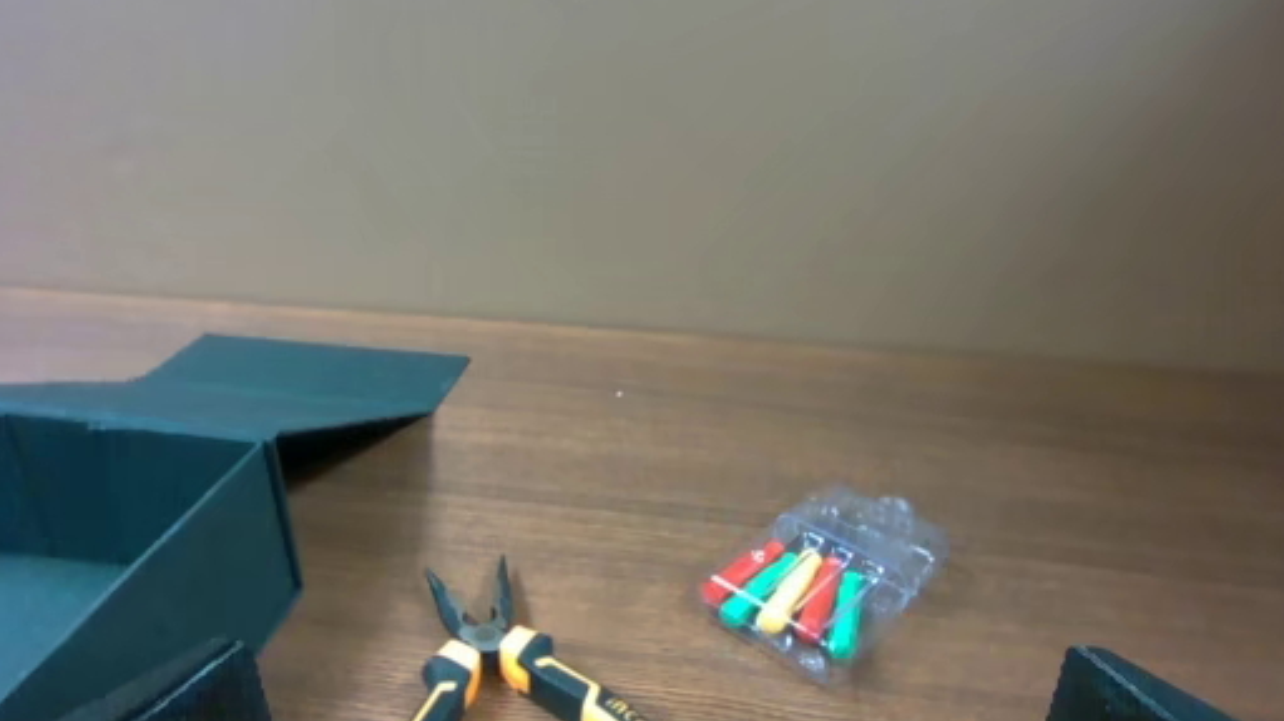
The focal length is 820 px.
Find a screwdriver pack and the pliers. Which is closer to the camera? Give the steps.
Screwdriver pack: pixel (810, 591), depth ≈ 35.5 cm
Pliers: pixel (493, 646), depth ≈ 32.0 cm
Comparison: 32.0 < 35.5
Closer to the camera: pliers
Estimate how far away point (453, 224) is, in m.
0.61
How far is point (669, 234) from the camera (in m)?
0.60
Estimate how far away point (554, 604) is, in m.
0.36
